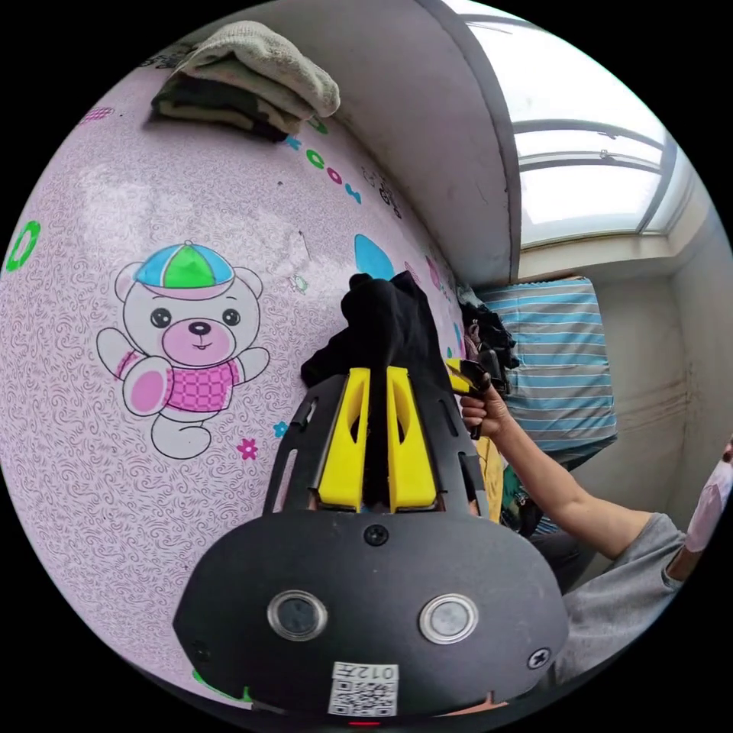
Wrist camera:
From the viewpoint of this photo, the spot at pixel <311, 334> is 22.9 cm away.
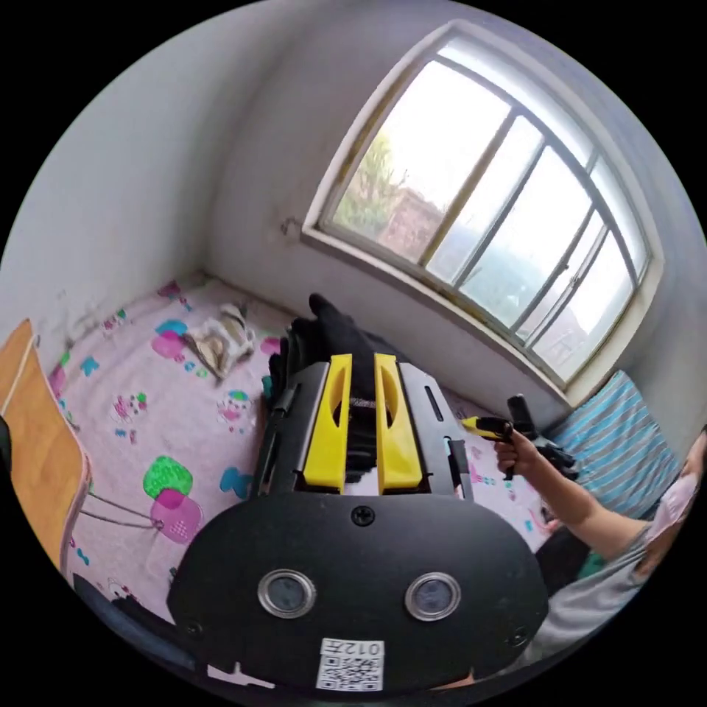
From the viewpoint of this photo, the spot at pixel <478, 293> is 129.4 cm away.
